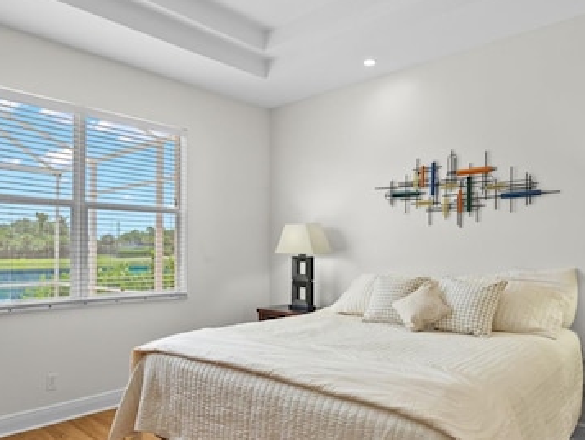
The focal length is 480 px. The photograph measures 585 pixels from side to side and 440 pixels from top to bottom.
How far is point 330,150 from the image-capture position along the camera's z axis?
14.3ft

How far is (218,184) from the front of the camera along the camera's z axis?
14.4ft

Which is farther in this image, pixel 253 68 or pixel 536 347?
pixel 253 68

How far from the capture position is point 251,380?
6.45 ft

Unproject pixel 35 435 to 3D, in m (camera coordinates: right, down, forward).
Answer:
(-1.61, 1.36, 3.02)

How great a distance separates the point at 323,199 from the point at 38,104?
7.60 ft

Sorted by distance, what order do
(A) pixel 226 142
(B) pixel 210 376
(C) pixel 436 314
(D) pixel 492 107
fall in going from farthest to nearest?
(A) pixel 226 142 > (D) pixel 492 107 > (C) pixel 436 314 > (B) pixel 210 376

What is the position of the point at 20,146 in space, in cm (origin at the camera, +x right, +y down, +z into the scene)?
(-177, -47, 326)

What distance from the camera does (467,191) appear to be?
11.2 ft

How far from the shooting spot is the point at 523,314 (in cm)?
269

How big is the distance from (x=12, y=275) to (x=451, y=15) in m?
3.21

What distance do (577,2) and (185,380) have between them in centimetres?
299

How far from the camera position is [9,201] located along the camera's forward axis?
3.19m

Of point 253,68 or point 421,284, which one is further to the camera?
point 253,68

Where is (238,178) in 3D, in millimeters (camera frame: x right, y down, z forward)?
(-498, -382, 4579)

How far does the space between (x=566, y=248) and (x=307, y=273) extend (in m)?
2.00

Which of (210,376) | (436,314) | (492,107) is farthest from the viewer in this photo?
(492,107)

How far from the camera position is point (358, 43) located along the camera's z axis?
338 centimetres

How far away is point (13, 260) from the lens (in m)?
3.21

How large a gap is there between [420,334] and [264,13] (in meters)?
2.41

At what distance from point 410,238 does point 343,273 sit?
0.74 meters

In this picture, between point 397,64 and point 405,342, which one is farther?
point 397,64

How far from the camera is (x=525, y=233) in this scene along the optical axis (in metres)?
3.13
